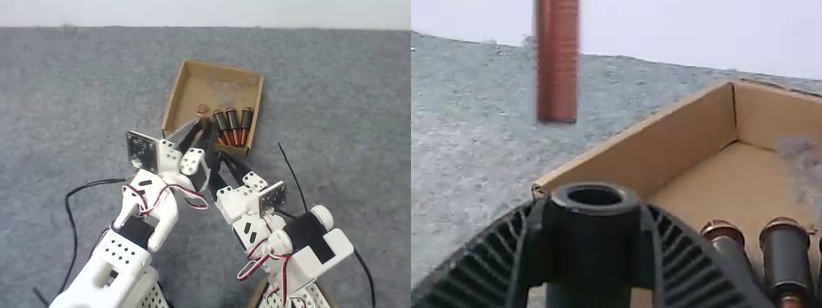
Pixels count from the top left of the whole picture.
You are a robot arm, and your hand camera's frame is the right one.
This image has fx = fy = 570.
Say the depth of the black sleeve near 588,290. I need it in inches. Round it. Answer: The camera is 5 in from the black sleeve near 588,290.
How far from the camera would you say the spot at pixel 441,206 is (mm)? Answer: 299 mm from the camera.
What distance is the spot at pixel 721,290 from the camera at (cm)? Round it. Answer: Estimated at 9 cm.
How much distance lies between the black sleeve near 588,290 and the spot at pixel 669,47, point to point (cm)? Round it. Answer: It's about 35 cm.
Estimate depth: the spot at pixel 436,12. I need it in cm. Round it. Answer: I'd say 54 cm.
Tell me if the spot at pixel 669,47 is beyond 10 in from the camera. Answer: Yes.
